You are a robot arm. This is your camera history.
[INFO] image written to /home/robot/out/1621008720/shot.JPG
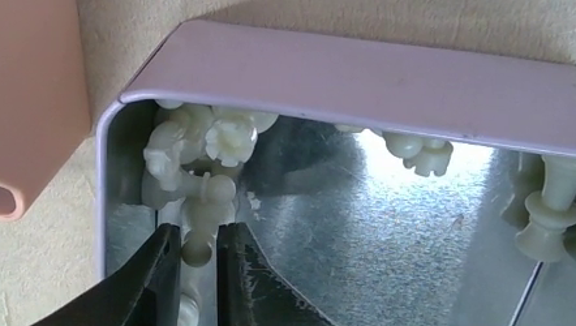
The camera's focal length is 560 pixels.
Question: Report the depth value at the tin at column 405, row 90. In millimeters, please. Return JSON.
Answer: {"result_mm": 110}

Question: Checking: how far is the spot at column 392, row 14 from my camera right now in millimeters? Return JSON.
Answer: {"result_mm": 139}

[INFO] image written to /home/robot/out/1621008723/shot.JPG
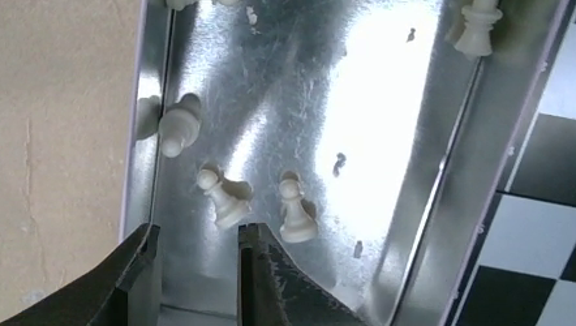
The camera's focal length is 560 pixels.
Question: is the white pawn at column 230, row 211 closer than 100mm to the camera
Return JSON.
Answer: {"result": false}

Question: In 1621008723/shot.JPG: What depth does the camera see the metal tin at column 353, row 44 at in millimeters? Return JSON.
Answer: {"result_mm": 207}

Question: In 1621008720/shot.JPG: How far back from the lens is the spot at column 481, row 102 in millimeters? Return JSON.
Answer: {"result_mm": 111}

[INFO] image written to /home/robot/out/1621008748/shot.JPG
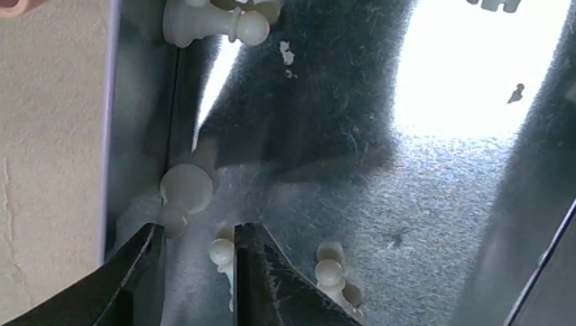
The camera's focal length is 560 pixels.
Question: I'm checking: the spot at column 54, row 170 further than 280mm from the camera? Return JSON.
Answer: {"result": false}

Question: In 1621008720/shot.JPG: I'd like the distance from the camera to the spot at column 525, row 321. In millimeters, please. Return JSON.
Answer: {"result_mm": 174}

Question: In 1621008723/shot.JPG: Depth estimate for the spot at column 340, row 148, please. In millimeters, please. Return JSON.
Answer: {"result_mm": 224}

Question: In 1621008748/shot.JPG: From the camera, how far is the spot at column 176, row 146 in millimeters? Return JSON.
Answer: {"result_mm": 163}

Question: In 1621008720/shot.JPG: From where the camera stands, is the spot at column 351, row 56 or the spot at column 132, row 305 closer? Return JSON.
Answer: {"result": "spot at column 132, row 305"}

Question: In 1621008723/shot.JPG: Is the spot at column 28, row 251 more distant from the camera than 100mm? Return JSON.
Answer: {"result": true}

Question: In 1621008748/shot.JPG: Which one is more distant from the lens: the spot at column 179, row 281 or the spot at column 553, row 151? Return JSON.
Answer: {"result": "spot at column 179, row 281"}

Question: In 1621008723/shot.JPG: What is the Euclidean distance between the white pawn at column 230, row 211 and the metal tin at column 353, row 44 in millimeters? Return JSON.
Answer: {"result_mm": 80}

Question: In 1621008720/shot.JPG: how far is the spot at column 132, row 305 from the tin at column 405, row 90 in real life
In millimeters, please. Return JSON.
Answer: {"result_mm": 64}

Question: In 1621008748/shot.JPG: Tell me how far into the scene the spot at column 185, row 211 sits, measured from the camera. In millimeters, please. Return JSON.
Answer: {"result_mm": 164}

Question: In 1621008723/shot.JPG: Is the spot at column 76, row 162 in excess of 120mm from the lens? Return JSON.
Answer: {"result": true}

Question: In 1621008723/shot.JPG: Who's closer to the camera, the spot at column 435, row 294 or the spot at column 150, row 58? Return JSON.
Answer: {"result": "spot at column 150, row 58"}

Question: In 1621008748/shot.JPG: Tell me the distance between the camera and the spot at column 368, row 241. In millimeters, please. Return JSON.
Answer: {"result_mm": 173}

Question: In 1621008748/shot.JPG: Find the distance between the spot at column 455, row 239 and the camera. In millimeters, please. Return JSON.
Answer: {"result_mm": 168}

